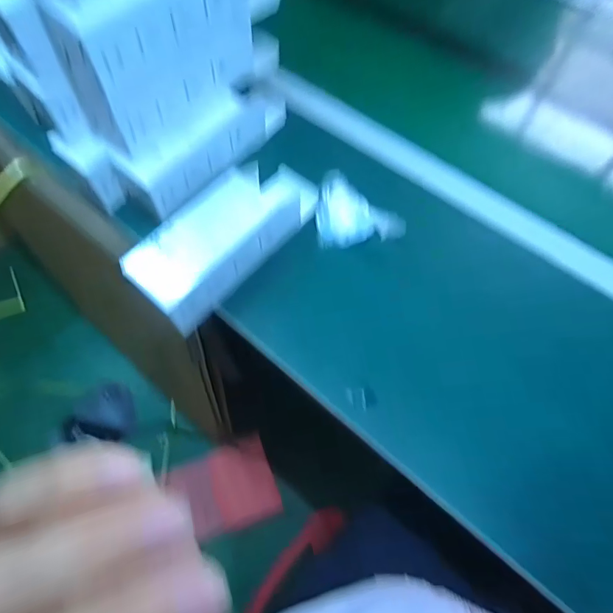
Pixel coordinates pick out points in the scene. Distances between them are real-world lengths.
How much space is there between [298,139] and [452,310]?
33.2 cm

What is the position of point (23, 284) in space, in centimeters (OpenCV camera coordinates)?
(-84.1, -6.3, 117.6)

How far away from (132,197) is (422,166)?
388mm

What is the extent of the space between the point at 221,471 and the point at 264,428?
0.507 feet

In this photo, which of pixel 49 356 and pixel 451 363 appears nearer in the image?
pixel 451 363

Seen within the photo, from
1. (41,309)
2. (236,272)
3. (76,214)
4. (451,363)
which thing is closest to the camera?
(236,272)

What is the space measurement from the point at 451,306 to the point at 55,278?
1.158 metres

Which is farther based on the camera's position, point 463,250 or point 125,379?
point 125,379

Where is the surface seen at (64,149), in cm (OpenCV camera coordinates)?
(-28.5, -18.2, 48.0)

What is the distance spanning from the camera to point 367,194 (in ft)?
2.010

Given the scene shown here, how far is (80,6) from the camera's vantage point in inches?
13.85

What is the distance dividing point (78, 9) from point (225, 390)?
86.4cm

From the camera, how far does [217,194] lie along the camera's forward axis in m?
0.464

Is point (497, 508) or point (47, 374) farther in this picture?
point (47, 374)

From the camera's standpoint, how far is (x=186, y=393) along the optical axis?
3.937ft

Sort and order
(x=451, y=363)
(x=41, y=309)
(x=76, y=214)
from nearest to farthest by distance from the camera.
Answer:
(x=76, y=214) < (x=451, y=363) < (x=41, y=309)

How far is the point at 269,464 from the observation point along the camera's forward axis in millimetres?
1049

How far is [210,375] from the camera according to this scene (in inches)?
41.84

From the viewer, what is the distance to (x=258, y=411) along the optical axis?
1.074 meters

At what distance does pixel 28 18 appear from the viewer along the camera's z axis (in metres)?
0.376

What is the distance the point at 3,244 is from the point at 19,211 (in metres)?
0.107

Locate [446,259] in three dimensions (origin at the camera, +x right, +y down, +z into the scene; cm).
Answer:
(18.8, -6.0, 57.8)

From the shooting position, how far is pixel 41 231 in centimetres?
116.1
